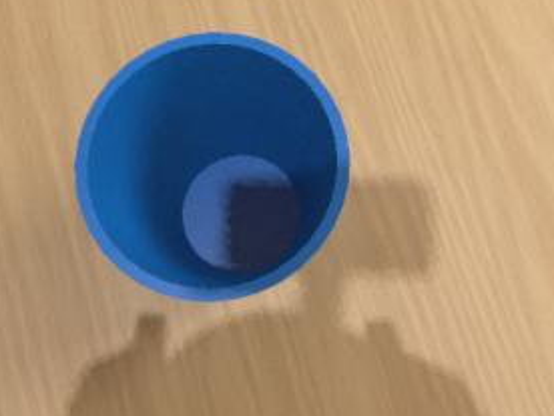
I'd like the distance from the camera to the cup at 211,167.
approximately 249 mm
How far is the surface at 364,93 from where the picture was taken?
approximately 255 mm
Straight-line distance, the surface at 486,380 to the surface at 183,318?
approximately 102 mm
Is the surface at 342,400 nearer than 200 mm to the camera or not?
no
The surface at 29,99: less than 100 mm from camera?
no
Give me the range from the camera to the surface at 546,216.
approximately 245 mm
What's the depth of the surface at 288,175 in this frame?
approximately 245 mm
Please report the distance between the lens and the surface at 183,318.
approximately 245 mm
